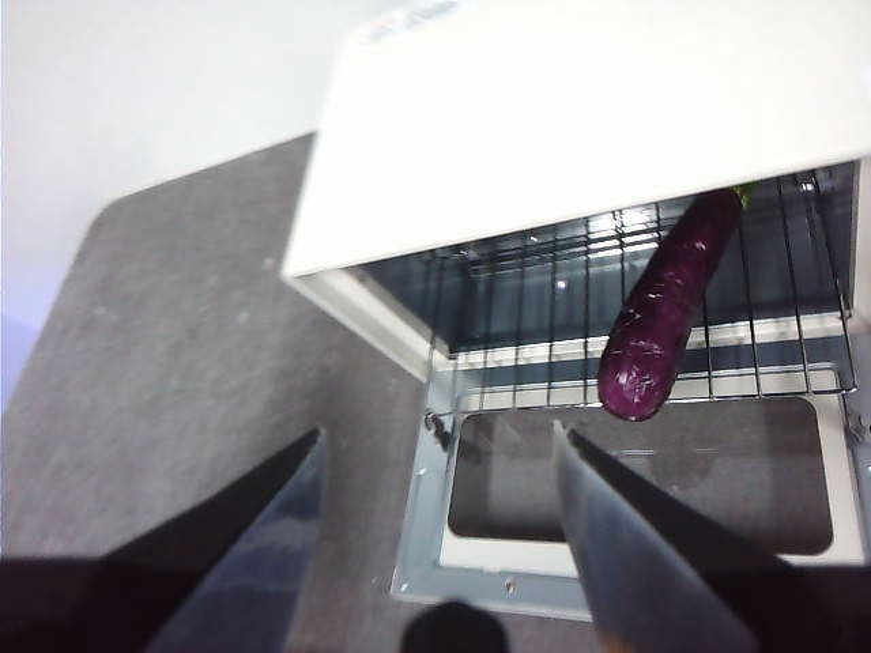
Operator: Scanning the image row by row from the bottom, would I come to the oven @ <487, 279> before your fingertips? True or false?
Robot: false
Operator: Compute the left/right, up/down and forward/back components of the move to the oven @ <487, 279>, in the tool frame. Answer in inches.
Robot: right: 1.4, down: 2.9, forward: 14.3
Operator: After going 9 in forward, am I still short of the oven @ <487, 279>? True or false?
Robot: true
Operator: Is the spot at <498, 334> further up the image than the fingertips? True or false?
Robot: true
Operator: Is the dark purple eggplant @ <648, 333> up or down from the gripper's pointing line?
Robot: down
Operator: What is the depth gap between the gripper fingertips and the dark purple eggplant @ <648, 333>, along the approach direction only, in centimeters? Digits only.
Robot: 17.4
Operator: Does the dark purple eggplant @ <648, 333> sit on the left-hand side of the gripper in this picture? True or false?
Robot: false
